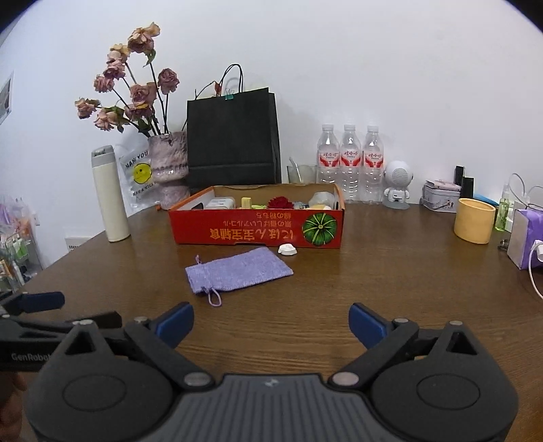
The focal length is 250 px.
**For my depth test, please say which of the red box at pixel (256, 226) and the lilac pouch at pixel (239, 274) is the farther object.
[A] the red box [B] the lilac pouch**
[A] the red box

**Quick one: depth of the point at (190, 236)?
[A] 10.4 in [B] 18.3 in**
[B] 18.3 in

**Kindly provide the distance between the lilac pouch at pixel (239, 274) and the red box at pixel (256, 226).
[A] 8.6 in [B] 12.3 in [C] 6.0 in [D] 4.2 in**
[D] 4.2 in

**What's the camera depth reading for the point at (112, 200)?
[A] 100.9 in [B] 58.1 in [C] 33.5 in [D] 19.3 in**
[D] 19.3 in

**Give an estimate of the distance between the point at (119, 77) and the point at (246, 286).
[A] 25.0 in [B] 16.1 in [C] 60.0 in [D] 38.7 in**
[A] 25.0 in

